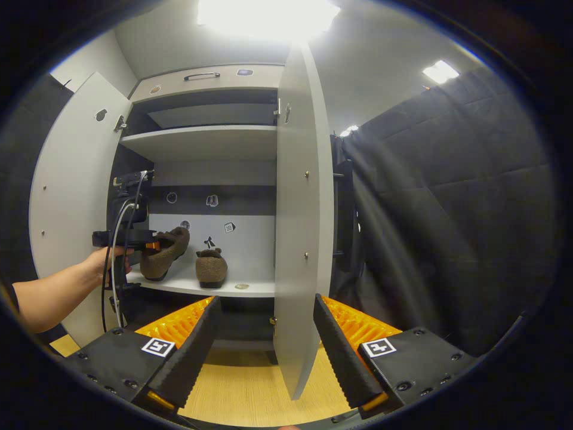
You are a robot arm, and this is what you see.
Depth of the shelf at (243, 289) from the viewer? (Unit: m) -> 0.420 m
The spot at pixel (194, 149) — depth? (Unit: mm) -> 557 mm
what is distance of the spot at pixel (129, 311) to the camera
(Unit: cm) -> 37.4 cm
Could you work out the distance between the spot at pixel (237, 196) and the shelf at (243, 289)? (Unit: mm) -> 408 mm
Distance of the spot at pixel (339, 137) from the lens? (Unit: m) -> 1.282 m
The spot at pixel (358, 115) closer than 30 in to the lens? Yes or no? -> No
